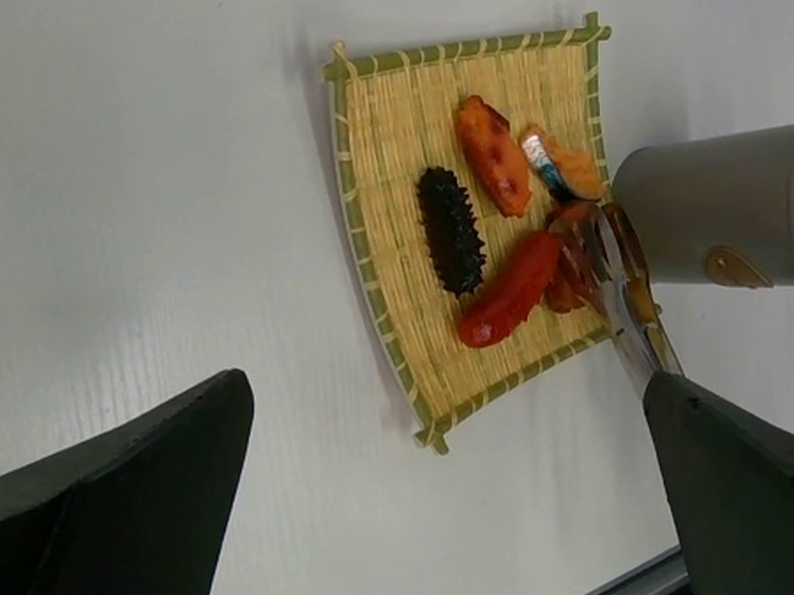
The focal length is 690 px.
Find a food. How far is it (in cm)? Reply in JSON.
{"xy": [491, 150], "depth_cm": 40.0}
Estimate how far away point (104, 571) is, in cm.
8.7
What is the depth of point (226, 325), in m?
0.331
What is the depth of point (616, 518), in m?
0.523
